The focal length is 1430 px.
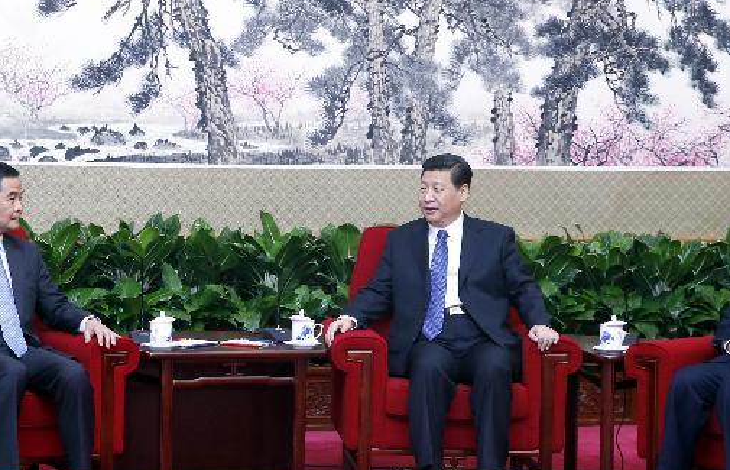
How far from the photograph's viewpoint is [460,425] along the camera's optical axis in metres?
5.16

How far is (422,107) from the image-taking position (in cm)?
836

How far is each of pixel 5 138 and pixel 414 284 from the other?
3232 mm

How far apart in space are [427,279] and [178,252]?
1.22 m

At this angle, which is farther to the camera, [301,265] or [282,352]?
[301,265]

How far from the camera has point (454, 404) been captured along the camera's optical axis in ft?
16.8

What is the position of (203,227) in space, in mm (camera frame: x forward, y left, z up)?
(6100, 692, 30)

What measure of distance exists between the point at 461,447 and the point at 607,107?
155 inches

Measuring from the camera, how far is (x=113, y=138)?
310 inches

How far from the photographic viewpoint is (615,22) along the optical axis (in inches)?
340

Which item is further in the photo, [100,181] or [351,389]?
[100,181]

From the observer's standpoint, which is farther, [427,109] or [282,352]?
[427,109]

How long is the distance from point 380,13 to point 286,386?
3286 millimetres

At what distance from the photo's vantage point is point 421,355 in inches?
203

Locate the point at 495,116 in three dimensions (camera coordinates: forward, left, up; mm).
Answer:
(8472, -761, 696)

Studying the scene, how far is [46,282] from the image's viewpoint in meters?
5.21

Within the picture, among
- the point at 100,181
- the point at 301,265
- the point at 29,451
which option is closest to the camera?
the point at 29,451

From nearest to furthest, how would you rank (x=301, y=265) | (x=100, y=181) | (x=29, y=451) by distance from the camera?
(x=29, y=451)
(x=301, y=265)
(x=100, y=181)

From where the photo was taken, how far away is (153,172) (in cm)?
793

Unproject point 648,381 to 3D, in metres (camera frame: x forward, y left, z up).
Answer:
(5.12, -0.99, -0.51)

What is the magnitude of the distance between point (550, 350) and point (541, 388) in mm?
143

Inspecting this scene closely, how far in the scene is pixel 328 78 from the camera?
8179 millimetres

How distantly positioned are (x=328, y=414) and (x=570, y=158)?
9.33 feet
